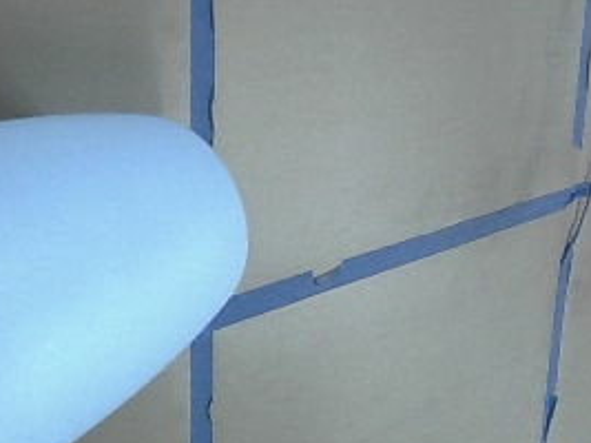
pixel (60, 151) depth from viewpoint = 21.8 centimeters
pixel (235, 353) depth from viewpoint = 34.3 centimeters
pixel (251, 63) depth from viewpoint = 31.9 centimeters
